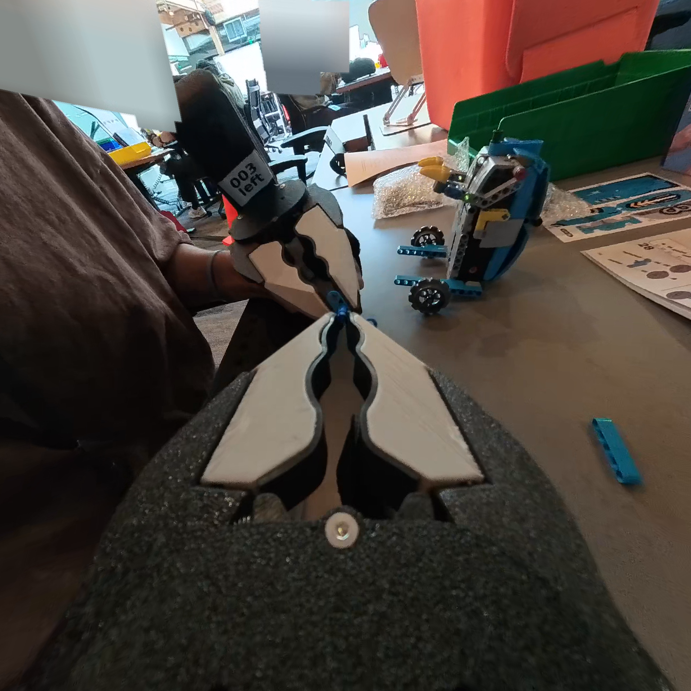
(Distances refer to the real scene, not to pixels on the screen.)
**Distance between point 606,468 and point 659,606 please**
about 2.4 inches

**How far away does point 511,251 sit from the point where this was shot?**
about 10.8 inches

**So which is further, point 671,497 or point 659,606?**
point 671,497

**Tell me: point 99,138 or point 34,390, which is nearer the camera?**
point 34,390

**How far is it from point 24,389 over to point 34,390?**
about 0.2 inches

